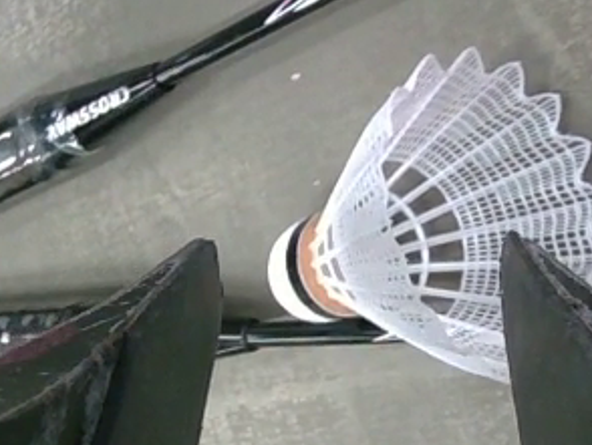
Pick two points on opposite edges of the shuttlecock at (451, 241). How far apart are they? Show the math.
Real size ≈ 6.1 cm
Edge pixels: (383, 327), (559, 107)
Size in pixels = √((559 - 383)² + (327 - 107)²) = 282 px
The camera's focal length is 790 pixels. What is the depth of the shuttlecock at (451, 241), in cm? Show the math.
Depth = focal length · real size / size in pixels = 790 · 6.1 / 282 = 17.1 cm
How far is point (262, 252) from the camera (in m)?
0.224
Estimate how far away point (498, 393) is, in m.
0.195
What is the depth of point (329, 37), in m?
0.199
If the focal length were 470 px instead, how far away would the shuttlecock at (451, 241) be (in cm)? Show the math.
Depth = focal length · real size / size in pixels = 470 · 6.1 / 282 = 10.2 cm
